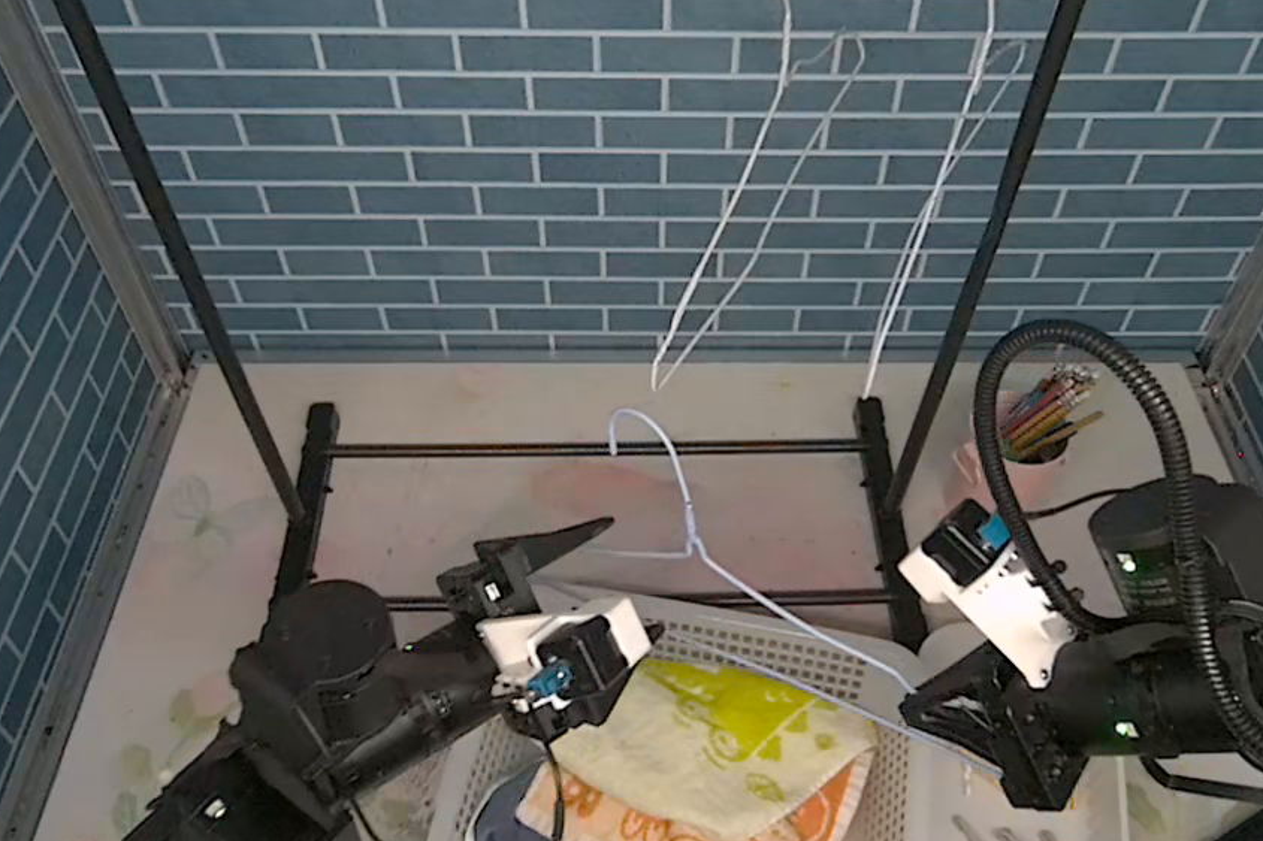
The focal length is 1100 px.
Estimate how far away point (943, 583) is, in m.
0.557
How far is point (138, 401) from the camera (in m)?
1.217
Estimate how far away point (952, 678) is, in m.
0.587
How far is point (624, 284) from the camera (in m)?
1.190
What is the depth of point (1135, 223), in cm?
113.2
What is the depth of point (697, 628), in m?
0.910
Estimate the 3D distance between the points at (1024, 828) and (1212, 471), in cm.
48.8
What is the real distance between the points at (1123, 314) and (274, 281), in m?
0.943
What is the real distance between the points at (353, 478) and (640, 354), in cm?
35.8
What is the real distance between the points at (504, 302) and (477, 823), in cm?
60.3
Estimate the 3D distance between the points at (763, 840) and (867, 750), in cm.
12.4
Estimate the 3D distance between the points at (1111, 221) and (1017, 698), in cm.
76.6
